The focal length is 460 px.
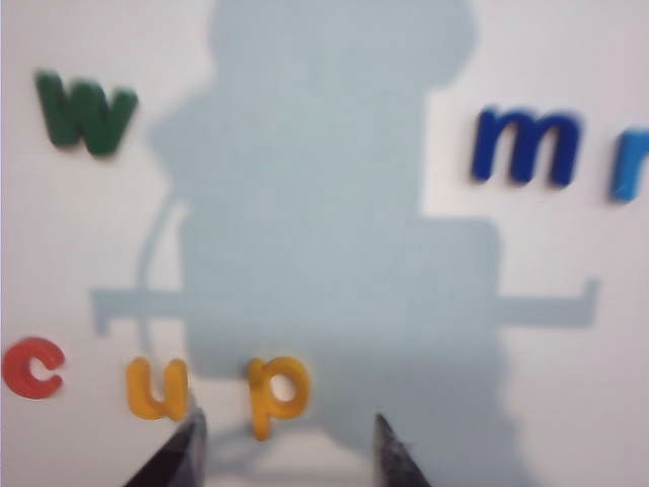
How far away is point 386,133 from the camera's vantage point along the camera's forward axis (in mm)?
155

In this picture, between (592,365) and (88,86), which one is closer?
(88,86)

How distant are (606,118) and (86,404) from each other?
0.22m

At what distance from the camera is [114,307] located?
6.86 inches

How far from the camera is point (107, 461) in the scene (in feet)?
0.62

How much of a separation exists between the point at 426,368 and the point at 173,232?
0.11m

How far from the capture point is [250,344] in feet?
0.58

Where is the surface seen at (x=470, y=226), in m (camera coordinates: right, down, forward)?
(0.049, -0.005, 0.162)

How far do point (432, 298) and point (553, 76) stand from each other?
3.29 inches

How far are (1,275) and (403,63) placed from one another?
16.4 centimetres

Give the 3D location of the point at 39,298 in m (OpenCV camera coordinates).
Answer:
(-0.110, 0.021, 0.174)

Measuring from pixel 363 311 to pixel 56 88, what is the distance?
0.425 feet

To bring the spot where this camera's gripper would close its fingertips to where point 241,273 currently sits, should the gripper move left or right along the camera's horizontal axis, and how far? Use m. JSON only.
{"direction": "left", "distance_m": 0.024}

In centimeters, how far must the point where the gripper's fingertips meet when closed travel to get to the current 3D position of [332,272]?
7.7

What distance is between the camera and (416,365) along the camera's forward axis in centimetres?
17.5

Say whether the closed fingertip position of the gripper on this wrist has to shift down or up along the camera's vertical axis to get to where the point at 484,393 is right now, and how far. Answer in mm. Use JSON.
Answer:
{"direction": "down", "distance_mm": 21}

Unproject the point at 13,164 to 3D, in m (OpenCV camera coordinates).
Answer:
(-0.111, -0.027, 0.162)

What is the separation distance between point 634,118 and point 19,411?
25.2 cm

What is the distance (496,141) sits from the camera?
5.89 inches

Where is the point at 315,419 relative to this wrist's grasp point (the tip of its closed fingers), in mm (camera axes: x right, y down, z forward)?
(3, 33, 86)

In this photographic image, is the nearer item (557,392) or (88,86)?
(88,86)

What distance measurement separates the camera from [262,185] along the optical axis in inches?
6.33

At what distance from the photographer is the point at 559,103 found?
0.15 metres

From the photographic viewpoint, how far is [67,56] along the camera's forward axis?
152mm

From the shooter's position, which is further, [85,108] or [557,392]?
[557,392]
